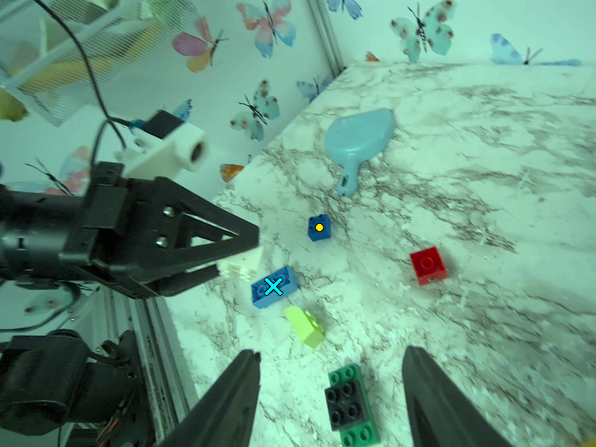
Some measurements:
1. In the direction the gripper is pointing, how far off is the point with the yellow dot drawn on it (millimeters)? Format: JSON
{"value_mm": 275}
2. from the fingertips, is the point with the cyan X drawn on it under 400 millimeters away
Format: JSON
{"value": true}
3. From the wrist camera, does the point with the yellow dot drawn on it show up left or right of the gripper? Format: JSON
{"value": "left"}
